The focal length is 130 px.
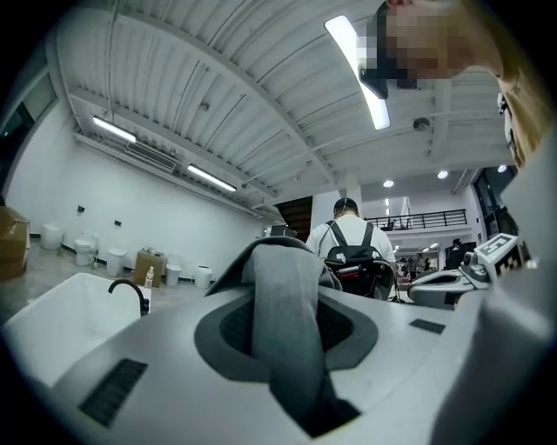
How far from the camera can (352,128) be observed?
1.445 m

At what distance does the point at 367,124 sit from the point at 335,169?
3.541ft

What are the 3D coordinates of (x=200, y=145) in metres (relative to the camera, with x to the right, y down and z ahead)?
(-1.549, -1.466, 2.082)

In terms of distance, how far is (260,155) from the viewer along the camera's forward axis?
7.444 feet

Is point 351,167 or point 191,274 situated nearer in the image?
point 351,167

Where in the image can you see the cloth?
[283,330]

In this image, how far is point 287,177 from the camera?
2.861 m

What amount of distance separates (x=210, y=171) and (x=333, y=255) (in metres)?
3.374

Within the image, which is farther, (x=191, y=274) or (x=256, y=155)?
(x=191, y=274)

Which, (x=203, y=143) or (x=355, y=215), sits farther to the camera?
(x=203, y=143)

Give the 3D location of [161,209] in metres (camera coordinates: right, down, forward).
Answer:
(-3.064, -0.309, 2.672)

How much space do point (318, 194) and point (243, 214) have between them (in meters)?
2.779

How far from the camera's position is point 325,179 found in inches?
100.17

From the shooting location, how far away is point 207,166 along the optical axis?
270.1cm

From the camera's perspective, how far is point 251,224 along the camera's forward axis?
479.0 centimetres

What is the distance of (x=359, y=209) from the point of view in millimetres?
2085

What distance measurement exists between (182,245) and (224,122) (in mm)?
3124

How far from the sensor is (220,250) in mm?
3834
